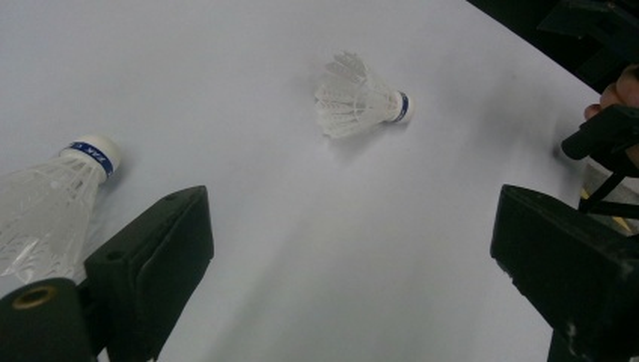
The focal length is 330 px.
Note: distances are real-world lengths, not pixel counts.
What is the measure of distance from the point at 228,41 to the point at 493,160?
0.848ft

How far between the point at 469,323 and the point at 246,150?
0.195 m

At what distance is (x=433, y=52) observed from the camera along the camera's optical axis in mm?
349

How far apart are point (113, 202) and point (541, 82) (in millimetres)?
447

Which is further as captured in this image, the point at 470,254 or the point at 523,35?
the point at 523,35

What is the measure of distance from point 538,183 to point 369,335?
0.223m

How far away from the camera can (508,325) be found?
229 mm

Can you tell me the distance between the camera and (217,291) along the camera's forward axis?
0.608ft

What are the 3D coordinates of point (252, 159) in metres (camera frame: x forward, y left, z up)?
(0.230, 0.046, 0.015)

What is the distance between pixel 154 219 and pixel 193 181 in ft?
0.467

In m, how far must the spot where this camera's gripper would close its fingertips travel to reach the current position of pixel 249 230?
0.111

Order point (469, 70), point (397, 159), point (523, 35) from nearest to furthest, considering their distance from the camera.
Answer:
1. point (397, 159)
2. point (469, 70)
3. point (523, 35)

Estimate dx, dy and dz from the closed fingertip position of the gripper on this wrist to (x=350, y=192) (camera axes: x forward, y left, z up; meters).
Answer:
(0.128, -0.013, -0.002)

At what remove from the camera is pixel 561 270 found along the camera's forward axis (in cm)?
6.8

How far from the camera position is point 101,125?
0.210 m

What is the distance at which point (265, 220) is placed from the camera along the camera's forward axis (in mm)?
212

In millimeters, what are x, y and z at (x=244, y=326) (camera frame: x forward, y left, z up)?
(181, 41, -82)

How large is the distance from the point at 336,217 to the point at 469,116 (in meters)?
0.184

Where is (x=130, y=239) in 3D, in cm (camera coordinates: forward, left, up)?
(6.7, 3.9, -1.2)

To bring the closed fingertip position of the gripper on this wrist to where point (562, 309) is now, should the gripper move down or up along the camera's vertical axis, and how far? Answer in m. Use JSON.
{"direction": "down", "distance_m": 0.020}

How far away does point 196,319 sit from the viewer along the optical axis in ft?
0.579

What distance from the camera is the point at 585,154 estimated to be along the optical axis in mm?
305

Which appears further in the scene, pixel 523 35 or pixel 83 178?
pixel 523 35

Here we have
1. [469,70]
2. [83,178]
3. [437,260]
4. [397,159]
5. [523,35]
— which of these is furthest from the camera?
[523,35]

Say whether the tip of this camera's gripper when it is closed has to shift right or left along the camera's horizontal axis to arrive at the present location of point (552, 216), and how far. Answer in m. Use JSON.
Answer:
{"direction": "right", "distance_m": 0.042}

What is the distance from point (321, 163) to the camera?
245mm
